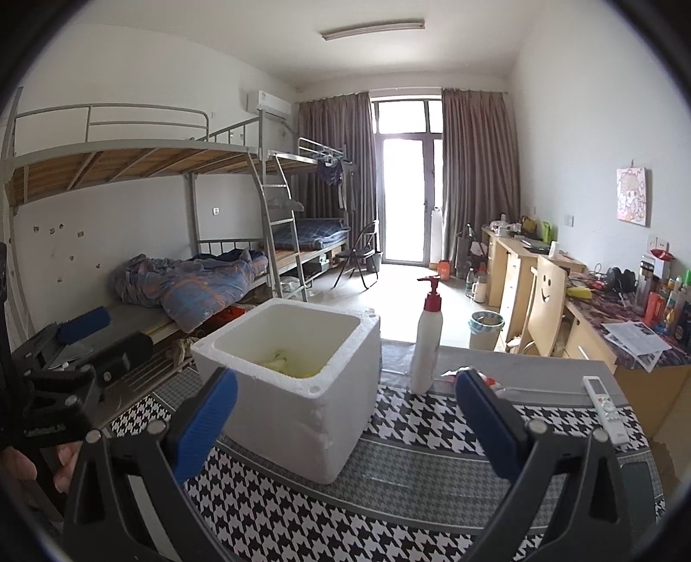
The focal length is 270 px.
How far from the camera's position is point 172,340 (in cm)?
157.7

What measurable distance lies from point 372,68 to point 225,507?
4.354 metres

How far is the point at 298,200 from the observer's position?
158.77 inches

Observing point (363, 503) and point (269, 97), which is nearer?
point (363, 503)

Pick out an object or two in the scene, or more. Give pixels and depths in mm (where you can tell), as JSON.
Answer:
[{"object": "pump bottle", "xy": [428, 346], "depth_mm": 379}, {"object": "houndstooth mat", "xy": [432, 432], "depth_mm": 329}, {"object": "red-and-white packet", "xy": [490, 383]}]

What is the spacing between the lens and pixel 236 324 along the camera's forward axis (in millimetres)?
330

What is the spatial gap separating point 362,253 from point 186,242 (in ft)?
6.525

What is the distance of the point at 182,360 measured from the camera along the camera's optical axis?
1.493 metres

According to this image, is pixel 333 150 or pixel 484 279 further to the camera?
pixel 333 150

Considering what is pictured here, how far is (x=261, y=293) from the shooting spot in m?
2.471

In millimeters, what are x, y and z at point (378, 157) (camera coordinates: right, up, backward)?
(479, 2052, -3553)

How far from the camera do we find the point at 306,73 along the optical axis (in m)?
2.897

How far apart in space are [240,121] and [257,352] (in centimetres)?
341.2

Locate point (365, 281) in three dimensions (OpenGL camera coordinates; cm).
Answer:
(23.7, 16.7, -327.7)

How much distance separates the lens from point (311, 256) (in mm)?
2909

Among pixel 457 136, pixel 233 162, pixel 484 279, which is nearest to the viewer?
pixel 233 162

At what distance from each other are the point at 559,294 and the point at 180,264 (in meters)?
2.302

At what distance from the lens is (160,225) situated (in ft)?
6.446
